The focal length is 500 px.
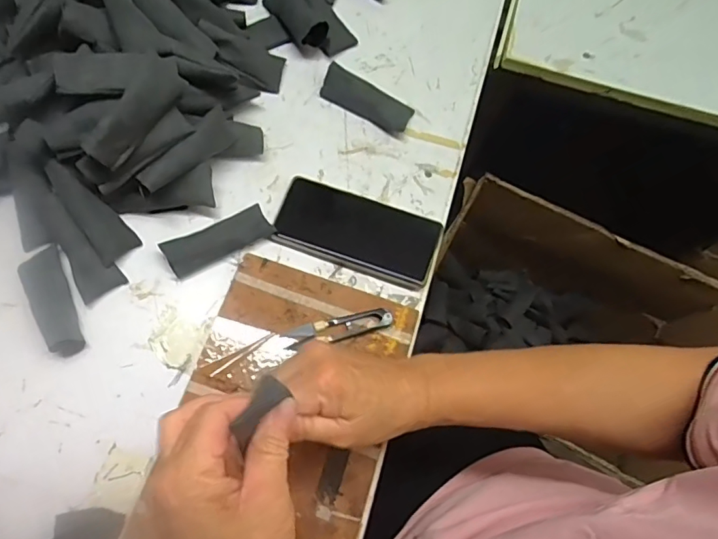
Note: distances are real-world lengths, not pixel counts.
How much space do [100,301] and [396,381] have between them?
0.303 m

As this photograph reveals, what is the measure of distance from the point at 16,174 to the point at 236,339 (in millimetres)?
267

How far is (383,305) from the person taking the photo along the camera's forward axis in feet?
1.547

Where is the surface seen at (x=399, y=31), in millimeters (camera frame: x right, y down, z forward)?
(47, -280, 592)

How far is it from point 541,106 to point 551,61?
2.98 inches

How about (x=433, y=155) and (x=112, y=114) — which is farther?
(x=433, y=155)

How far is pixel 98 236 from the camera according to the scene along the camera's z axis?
1.493 ft

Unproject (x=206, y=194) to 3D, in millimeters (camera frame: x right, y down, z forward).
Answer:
(-149, -72, 474)

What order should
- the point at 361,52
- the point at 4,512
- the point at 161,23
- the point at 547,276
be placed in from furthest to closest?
1. the point at 547,276
2. the point at 361,52
3. the point at 161,23
4. the point at 4,512

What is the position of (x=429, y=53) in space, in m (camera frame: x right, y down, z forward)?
(0.081, -0.251, 0.588)

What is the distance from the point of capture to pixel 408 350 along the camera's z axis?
46.5cm

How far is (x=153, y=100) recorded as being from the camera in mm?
424

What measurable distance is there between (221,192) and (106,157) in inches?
4.65

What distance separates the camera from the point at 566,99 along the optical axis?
642mm

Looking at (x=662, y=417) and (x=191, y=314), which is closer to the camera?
(x=662, y=417)

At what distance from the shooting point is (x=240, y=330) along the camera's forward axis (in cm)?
45.0

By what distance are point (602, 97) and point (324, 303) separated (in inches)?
16.74

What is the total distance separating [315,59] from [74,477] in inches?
19.27

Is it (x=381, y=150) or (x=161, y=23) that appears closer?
(x=161, y=23)

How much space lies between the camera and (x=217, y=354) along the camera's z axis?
44.2 cm

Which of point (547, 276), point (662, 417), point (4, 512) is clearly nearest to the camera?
point (662, 417)

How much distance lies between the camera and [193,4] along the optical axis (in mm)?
486

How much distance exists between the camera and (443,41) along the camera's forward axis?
59.8 cm
